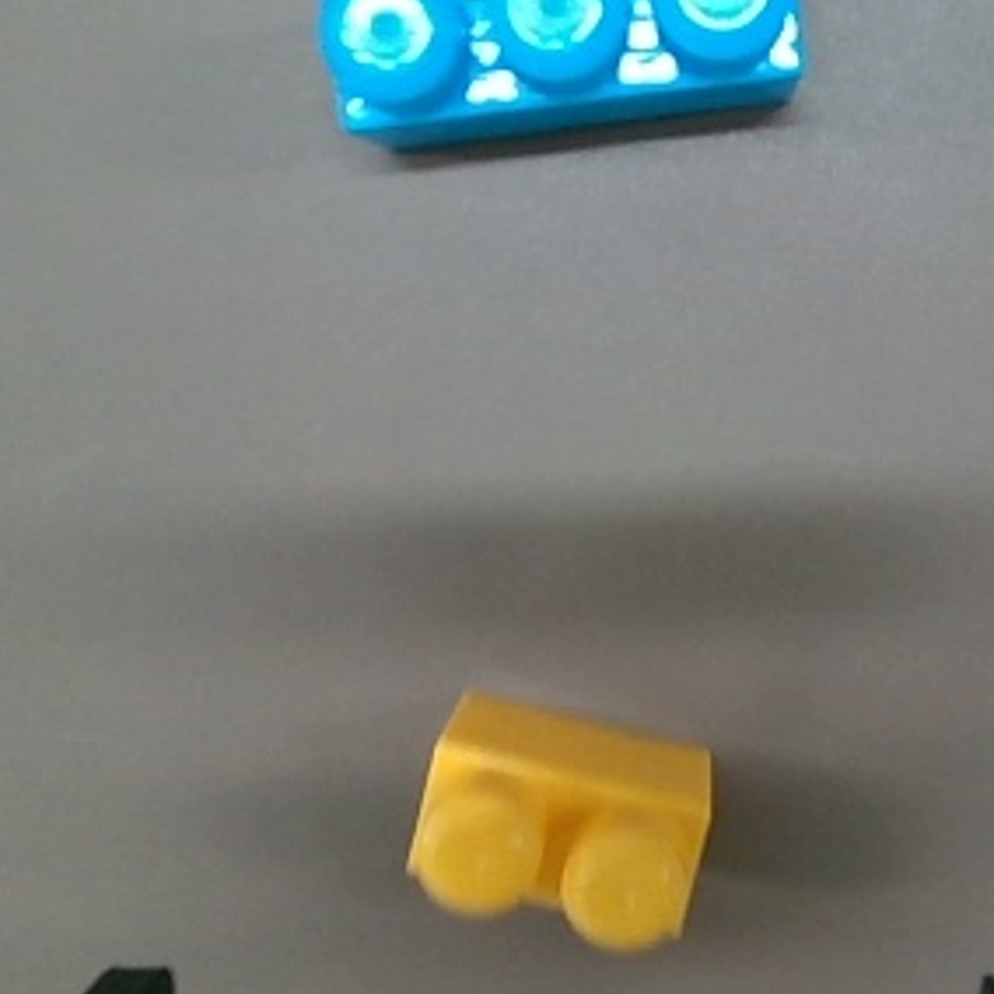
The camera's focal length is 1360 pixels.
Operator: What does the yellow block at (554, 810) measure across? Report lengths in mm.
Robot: 61 mm
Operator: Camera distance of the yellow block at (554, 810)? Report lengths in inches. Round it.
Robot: 12 in
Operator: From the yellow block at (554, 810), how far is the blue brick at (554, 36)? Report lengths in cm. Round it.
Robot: 16 cm
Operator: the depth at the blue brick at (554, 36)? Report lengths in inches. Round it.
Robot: 10 in
